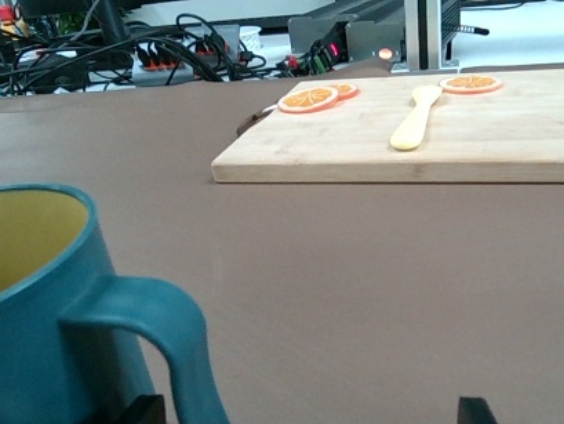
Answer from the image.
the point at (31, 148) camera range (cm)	57.8
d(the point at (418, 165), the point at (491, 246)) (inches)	3.8
